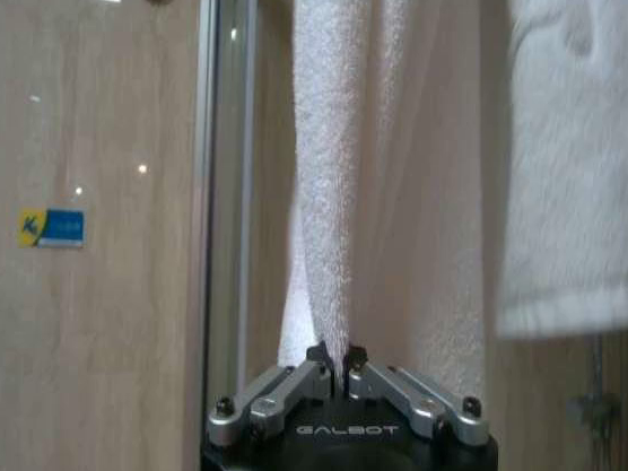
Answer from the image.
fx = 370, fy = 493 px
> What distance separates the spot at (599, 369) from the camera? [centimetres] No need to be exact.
77 cm
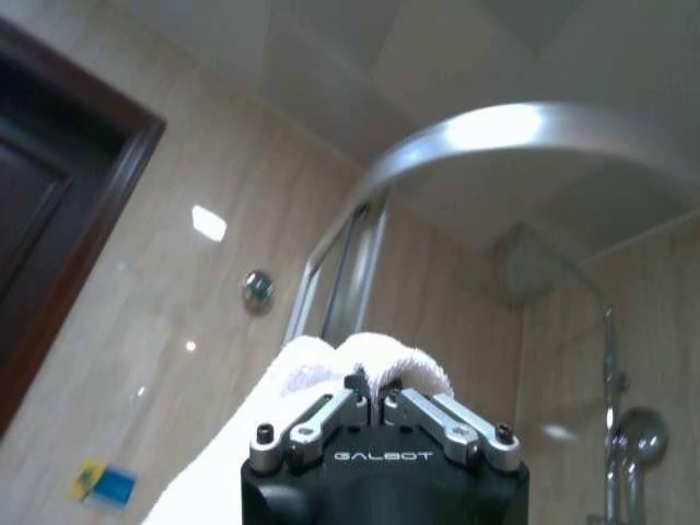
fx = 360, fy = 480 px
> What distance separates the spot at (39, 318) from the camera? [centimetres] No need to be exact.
84 cm
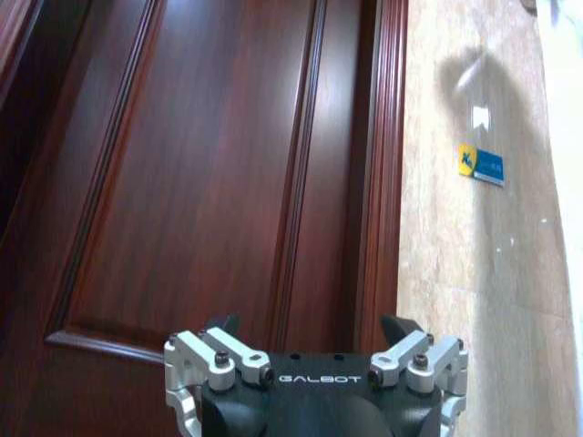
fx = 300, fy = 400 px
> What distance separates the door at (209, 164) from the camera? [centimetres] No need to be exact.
68 cm
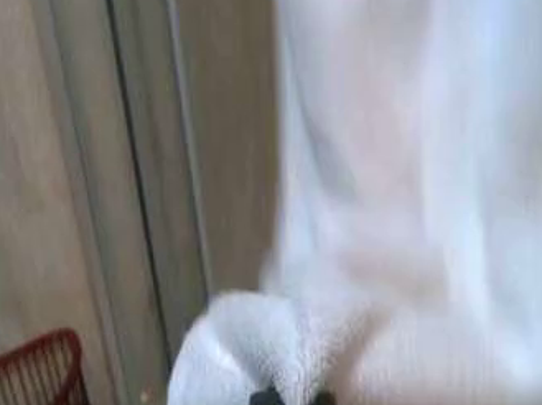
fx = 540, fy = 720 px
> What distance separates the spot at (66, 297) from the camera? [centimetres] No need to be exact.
87 cm
